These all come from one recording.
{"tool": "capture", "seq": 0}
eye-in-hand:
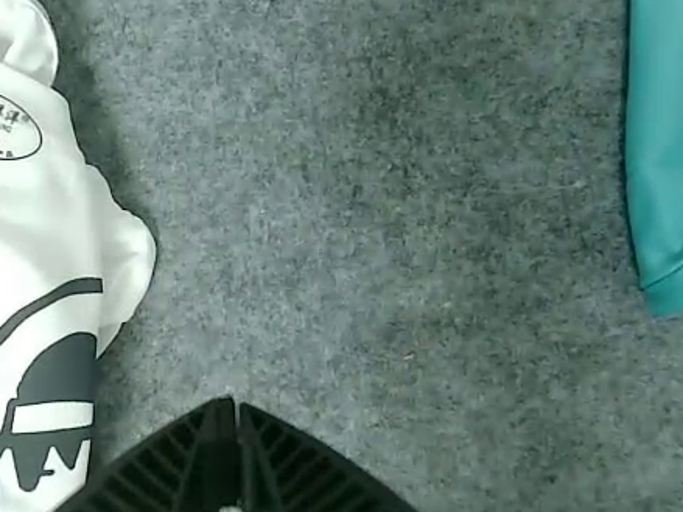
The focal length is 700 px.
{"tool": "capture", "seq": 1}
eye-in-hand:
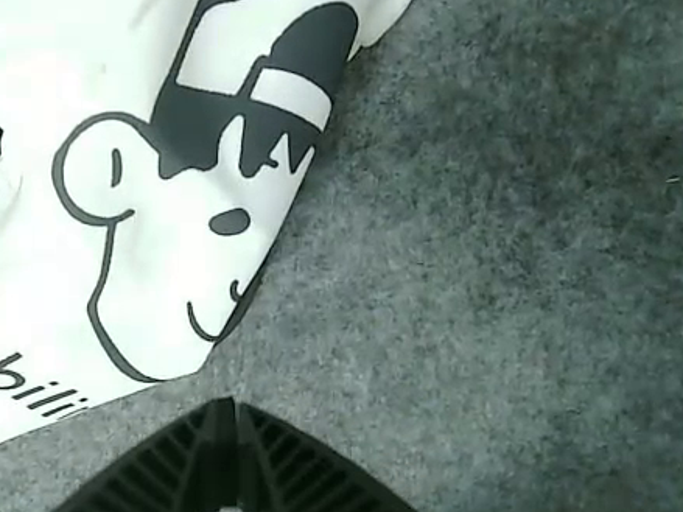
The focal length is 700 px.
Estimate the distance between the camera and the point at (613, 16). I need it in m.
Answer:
About 0.225 m.
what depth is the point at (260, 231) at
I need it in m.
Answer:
About 0.186 m.
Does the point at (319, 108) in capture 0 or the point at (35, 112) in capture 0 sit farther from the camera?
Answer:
The point at (319, 108) in capture 0.
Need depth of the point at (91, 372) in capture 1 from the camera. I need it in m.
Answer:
About 0.190 m.
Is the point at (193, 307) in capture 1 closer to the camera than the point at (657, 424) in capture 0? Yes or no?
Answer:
Yes.
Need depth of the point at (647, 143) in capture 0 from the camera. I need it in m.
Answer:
About 0.241 m.
